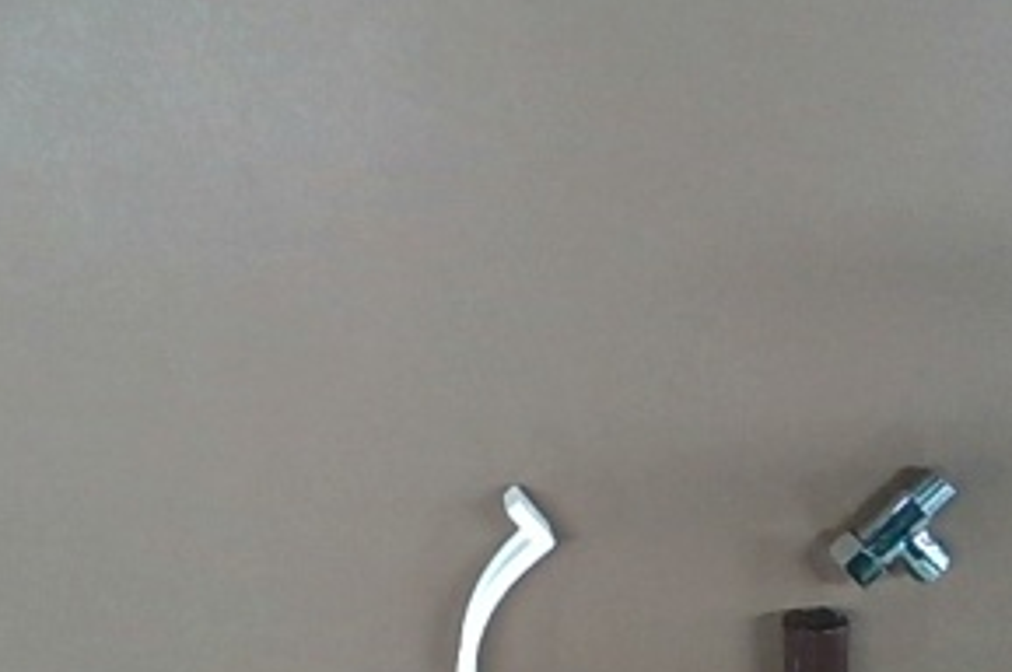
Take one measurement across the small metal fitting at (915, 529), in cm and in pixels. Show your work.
Real size ~ 5.6 cm
Endpoints: (862, 583), (953, 492)
Apparent size = sqrt((953 - 862)**2 + (583 - 492)**2) = 129 px
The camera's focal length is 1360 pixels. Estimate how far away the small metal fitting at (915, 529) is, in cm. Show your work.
Depth = focal length * real size / apparent size = 1360 * 5.6 / 129 = 59.0 cm
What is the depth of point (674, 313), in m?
0.589
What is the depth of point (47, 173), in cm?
57.9
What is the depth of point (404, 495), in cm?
60.5
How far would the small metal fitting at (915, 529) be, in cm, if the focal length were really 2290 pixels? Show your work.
Depth = focal length * real size / apparent size = 2290 * 5.6 / 129 = 99.4 cm
